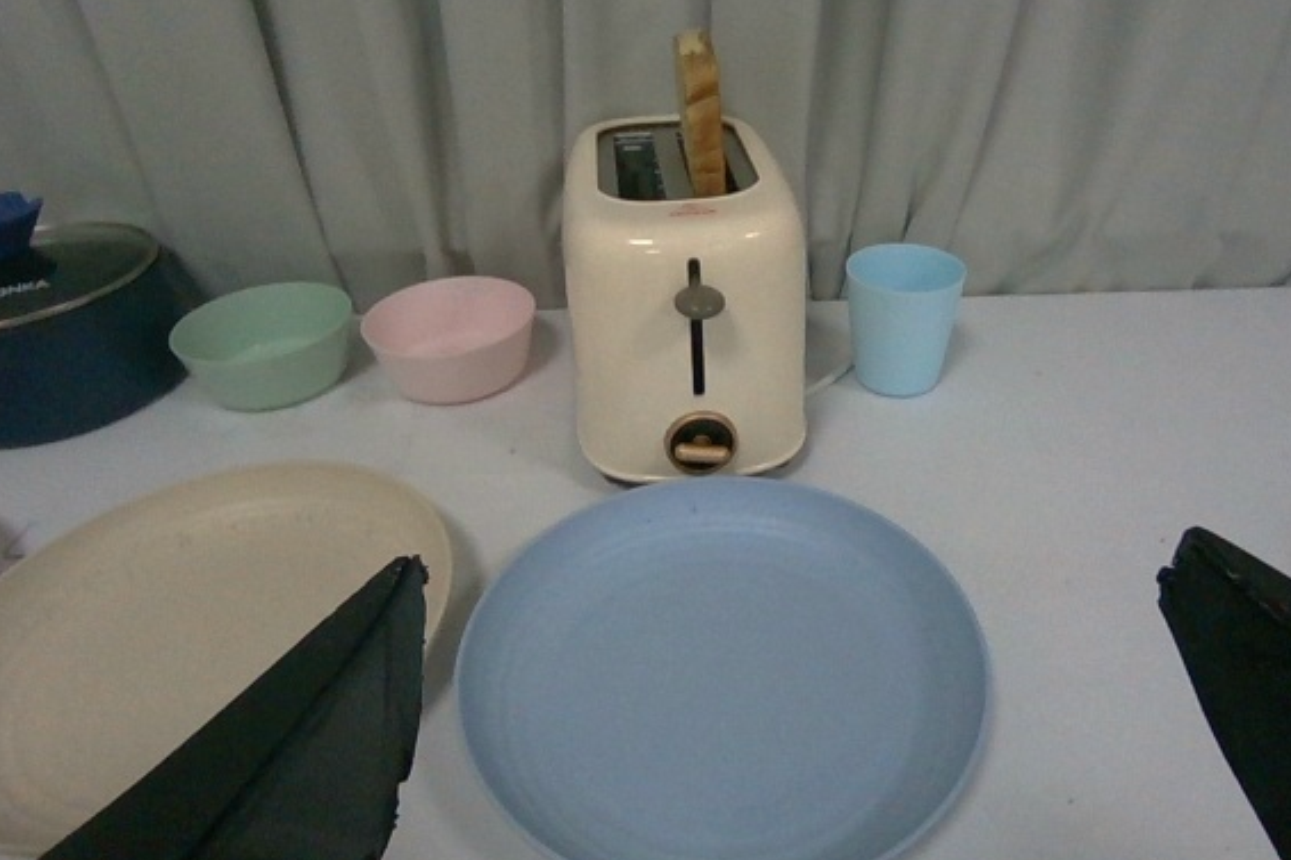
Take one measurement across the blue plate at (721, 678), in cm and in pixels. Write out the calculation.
Real size ≈ 21.9 cm
Edges: (459, 686), (986, 686)
Apparent size = 986 - 459 = 527 px
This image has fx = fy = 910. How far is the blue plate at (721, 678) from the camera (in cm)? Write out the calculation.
Depth = focal length · real size / apparent size = 910 · 21.9 / 527 = 37.8 cm
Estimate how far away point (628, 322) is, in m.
0.465
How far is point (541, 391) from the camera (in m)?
0.625
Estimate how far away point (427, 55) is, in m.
0.603
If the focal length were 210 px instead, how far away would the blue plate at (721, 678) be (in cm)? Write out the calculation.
Depth = focal length · real size / apparent size = 210 · 21.9 / 527 = 8.7 cm
